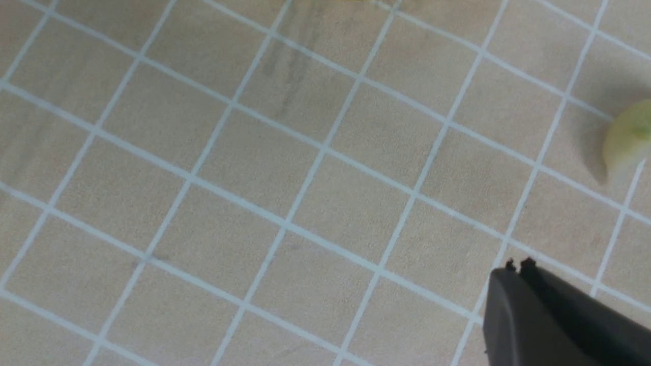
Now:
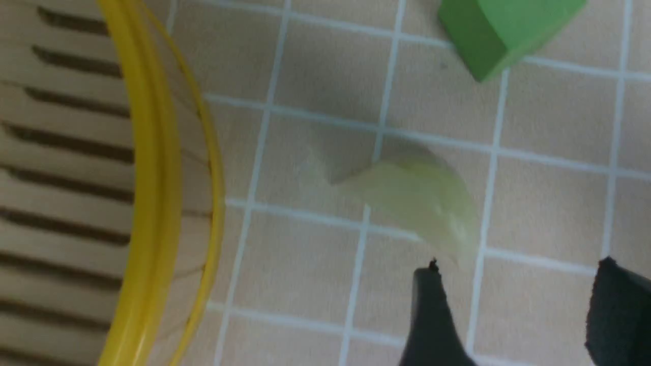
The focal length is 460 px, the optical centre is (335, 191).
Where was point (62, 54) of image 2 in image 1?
out of view
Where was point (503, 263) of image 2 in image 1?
out of view
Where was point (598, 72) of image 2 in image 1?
out of view
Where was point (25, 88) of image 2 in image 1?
out of view
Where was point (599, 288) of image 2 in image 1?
on the gripper
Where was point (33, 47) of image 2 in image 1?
out of view
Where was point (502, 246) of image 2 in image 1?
out of view
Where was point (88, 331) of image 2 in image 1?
out of view
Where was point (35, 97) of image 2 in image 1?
out of view
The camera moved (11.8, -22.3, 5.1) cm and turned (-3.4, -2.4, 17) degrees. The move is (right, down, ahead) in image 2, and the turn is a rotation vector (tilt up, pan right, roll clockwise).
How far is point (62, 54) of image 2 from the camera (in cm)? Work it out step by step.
Match in image 1: out of view, so can't triangulate
Depth by eye: about 17.2 cm
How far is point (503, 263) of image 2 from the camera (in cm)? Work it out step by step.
Match in image 1: out of view, so can't triangulate
Depth by eye: about 18.6 cm
